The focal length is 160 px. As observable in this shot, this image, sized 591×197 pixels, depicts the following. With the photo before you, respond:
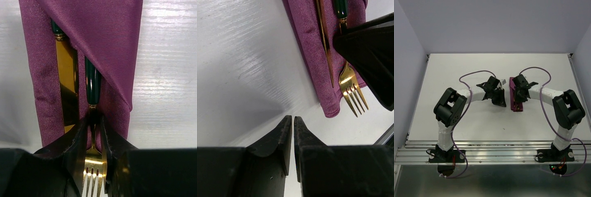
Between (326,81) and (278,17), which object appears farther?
(326,81)

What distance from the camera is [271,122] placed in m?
0.157

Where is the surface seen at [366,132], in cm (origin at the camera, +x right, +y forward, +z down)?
(12.9, 28.6, 6.1)

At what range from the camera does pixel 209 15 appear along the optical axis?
0.099 m

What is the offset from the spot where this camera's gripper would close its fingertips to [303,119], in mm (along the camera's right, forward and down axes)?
(11, 31, 5)

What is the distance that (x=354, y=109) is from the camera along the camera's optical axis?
22.6 cm

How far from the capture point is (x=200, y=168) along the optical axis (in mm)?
31

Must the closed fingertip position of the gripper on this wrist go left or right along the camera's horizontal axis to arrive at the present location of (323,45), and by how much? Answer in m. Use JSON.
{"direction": "right", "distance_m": 0.027}

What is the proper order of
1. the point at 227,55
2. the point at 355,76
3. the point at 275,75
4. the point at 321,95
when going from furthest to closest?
1. the point at 355,76
2. the point at 321,95
3. the point at 275,75
4. the point at 227,55

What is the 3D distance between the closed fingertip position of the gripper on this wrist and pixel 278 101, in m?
0.021

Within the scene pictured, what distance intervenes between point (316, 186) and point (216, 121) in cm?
11.8

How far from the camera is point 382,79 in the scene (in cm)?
12.4

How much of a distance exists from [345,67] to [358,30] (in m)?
0.051

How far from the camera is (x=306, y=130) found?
103 millimetres

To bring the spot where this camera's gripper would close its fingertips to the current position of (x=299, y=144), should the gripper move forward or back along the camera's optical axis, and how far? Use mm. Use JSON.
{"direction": "back", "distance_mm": 69}

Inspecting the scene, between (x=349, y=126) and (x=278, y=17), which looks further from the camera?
(x=349, y=126)

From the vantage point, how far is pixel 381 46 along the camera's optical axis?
114 millimetres

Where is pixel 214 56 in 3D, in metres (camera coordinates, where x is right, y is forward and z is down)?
(-0.054, 0.109, -0.028)

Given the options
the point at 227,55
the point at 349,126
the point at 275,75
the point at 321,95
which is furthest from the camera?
the point at 349,126

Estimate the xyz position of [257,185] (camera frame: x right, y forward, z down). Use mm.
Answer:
(-10, 42, 23)

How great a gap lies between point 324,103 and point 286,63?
0.062 meters

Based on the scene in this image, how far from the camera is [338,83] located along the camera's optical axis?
18.1 cm

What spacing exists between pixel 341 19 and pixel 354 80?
0.071 metres

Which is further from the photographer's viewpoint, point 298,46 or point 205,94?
point 298,46

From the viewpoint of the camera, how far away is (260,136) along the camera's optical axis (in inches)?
6.14

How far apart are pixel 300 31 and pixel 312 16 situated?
1.5 cm

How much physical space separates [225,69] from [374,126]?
280 millimetres
